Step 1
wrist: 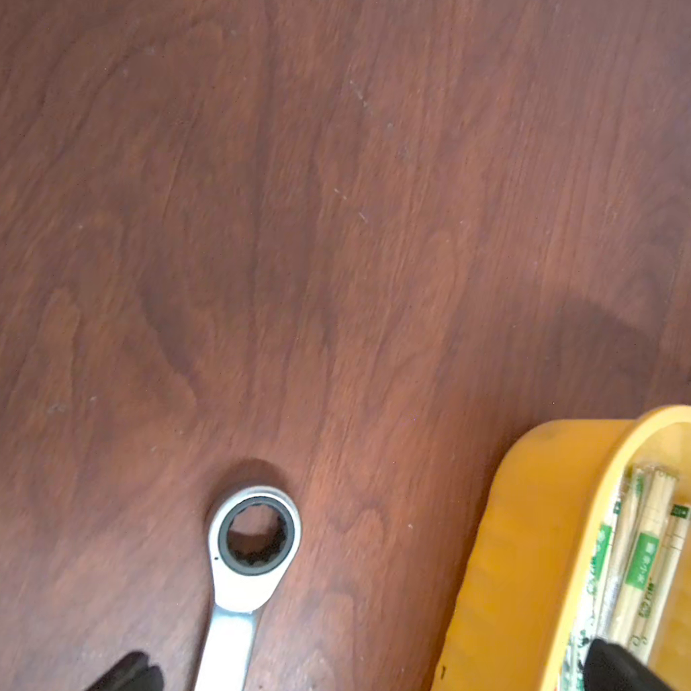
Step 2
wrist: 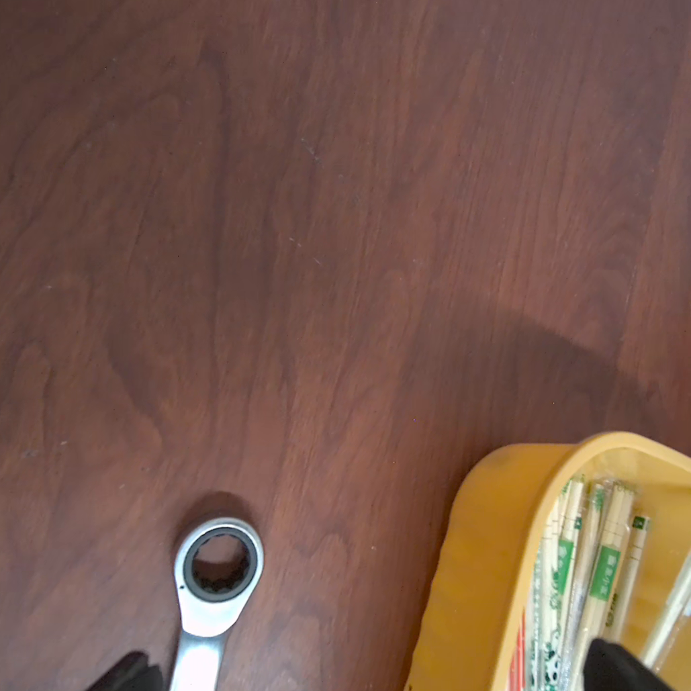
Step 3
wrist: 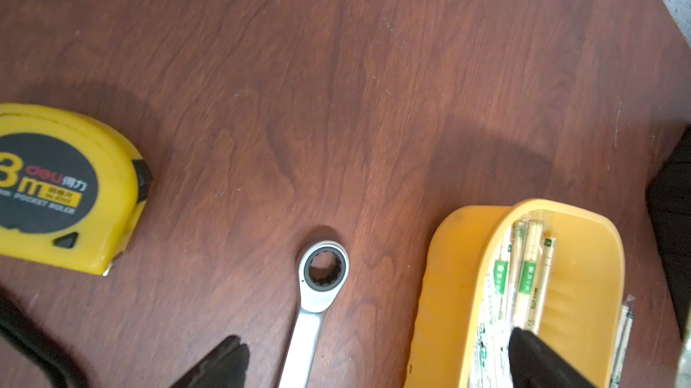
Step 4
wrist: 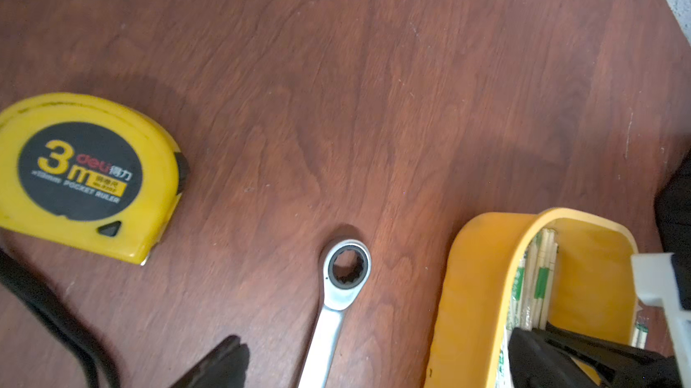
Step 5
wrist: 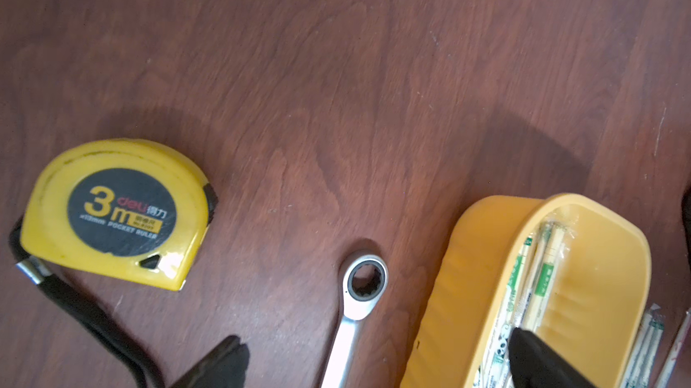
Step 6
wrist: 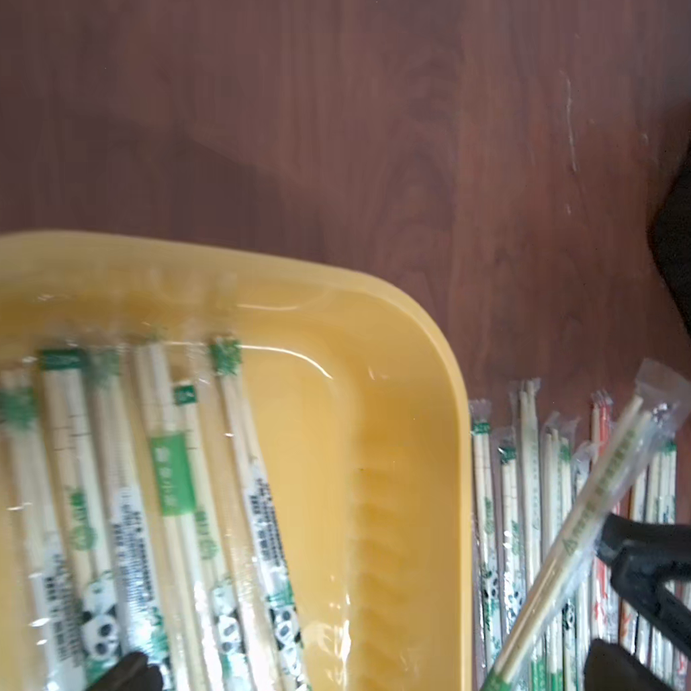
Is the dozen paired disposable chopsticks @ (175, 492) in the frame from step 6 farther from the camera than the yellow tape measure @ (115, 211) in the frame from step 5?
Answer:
Yes.
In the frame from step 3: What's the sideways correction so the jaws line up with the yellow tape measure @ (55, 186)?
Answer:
Left by 4.6 inches.
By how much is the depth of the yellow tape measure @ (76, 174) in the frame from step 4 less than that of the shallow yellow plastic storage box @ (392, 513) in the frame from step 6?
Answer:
3.6 inches.
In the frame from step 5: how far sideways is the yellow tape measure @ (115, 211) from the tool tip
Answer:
Left by 4.2 inches.
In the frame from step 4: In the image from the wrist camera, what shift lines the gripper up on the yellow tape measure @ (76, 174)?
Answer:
Left by 4.4 inches, up by 1.7 inches.
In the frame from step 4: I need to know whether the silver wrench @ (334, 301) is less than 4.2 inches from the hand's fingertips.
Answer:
Yes.
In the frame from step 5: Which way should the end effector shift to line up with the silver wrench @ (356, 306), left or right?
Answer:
Left.
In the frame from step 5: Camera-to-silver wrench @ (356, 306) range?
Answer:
7.0 inches.
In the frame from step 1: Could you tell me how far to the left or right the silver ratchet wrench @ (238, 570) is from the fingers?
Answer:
Left by 1.9 inches.
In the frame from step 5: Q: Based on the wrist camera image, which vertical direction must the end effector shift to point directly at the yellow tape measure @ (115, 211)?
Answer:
Up.
